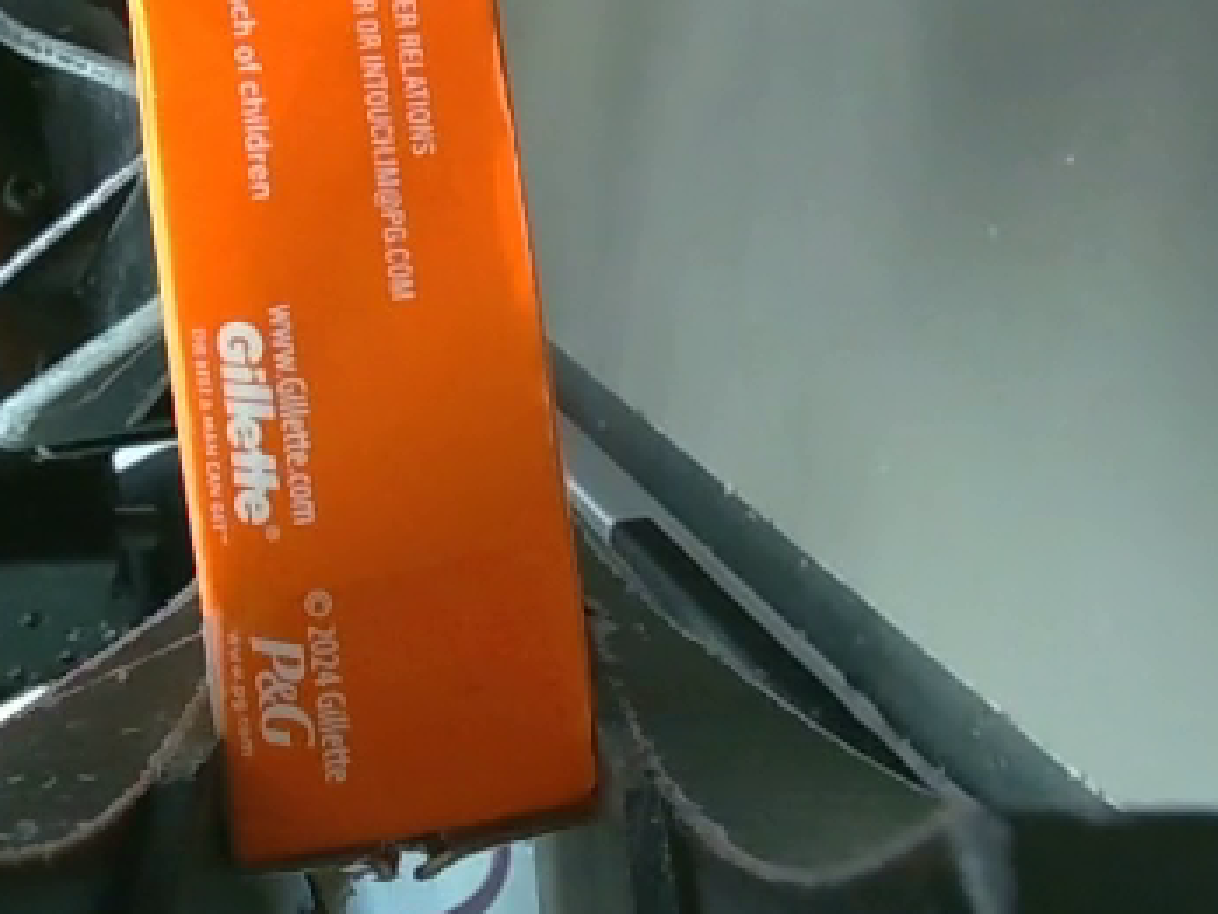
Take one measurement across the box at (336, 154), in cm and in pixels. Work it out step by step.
Real size ≈ 2.4 cm
Edges: (153, 178), (514, 131)
Apparent size = √((514 - 153)² + (178 - 131)²) = 364 px
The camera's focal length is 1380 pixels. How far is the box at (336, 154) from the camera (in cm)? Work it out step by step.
Depth = focal length × real size / apparent size = 1380 × 2.4 / 364 = 9.1 cm
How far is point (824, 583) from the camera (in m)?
0.328
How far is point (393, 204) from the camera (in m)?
0.090
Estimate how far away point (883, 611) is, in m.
0.301
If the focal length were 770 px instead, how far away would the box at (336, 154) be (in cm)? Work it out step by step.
Depth = focal length × real size / apparent size = 770 × 2.4 / 364 = 5.1 cm
